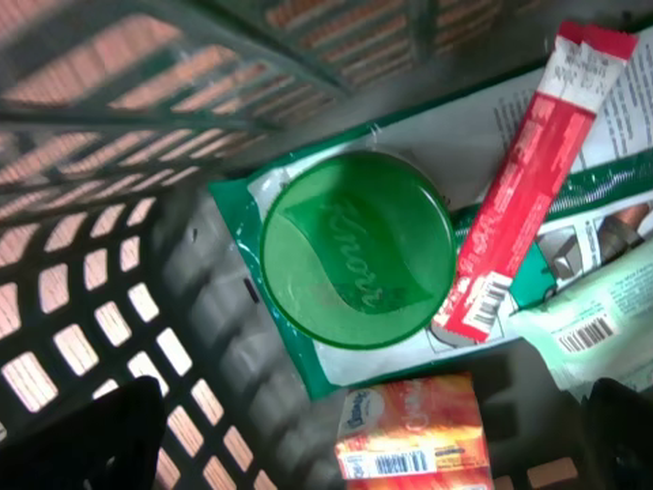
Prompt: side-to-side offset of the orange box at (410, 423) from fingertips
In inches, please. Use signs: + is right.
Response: 0.9

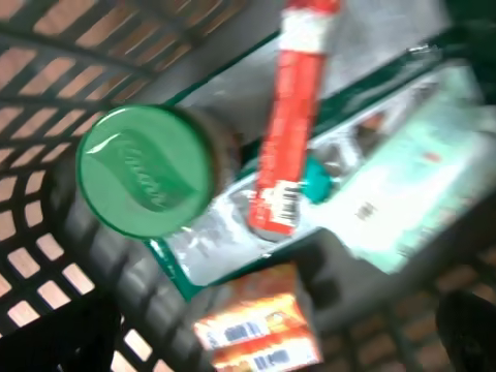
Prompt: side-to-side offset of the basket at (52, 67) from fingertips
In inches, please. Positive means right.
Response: -3.9

